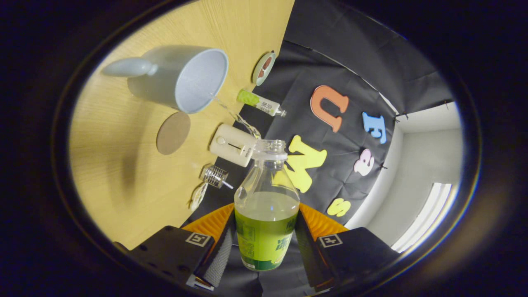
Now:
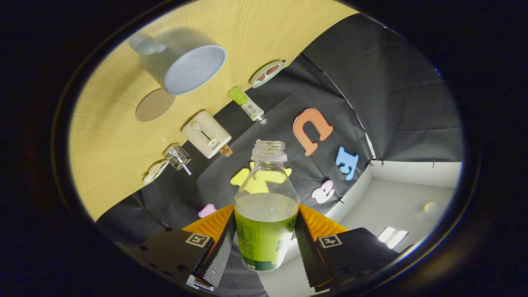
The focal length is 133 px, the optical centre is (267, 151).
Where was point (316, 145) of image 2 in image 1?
[340, 119]
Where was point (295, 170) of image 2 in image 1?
[330, 149]
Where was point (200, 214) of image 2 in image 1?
hidden
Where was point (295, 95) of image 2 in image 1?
[299, 79]
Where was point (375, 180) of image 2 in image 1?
[407, 135]
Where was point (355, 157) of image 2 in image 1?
[381, 119]
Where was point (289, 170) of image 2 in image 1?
[324, 151]
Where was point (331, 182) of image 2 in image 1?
[367, 150]
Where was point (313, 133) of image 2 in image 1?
[332, 108]
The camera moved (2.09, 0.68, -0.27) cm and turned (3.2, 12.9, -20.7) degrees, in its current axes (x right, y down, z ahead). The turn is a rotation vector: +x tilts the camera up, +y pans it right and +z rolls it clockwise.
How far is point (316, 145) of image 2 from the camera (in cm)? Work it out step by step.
Same point in image 1: (340, 119)
Lens distortion: too large to triangulate
Depth ~ 93.2 cm
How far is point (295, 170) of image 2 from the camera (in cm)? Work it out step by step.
Same point in image 1: (330, 149)
Lens distortion: too large to triangulate
Depth ~ 92.0 cm
